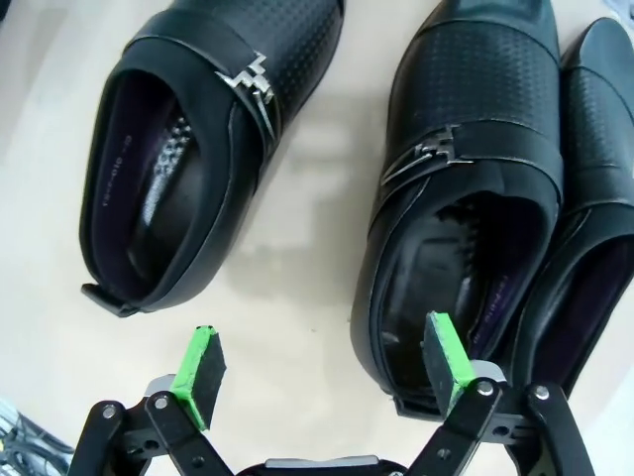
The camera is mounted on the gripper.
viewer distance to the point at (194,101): 0.12 metres
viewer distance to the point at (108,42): 0.20 metres
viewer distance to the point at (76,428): 0.29 metres
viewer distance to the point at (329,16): 0.17 metres
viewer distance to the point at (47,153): 0.22 metres
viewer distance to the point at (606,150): 0.14 metres
